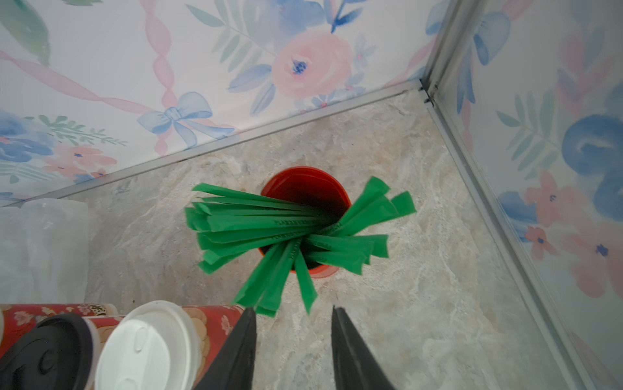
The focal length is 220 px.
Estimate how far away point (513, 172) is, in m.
0.321
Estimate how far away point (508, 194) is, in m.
0.340
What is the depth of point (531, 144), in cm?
28.1
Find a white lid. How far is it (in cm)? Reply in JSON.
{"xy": [150, 358], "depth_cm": 17.7}
